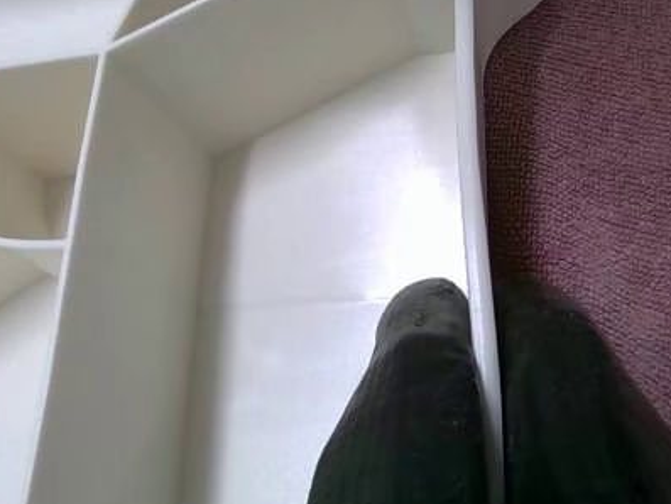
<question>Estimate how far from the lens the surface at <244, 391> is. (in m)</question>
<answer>roughly 0.136 m</answer>
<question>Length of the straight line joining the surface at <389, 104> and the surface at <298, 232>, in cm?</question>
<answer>roughly 3.3 cm</answer>
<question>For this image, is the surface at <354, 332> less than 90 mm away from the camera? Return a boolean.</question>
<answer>false</answer>
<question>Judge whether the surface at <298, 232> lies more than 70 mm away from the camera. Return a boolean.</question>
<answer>true</answer>
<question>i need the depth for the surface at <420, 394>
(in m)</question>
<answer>roughly 0.066 m</answer>
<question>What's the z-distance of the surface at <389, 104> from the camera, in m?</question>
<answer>roughly 0.146 m</answer>
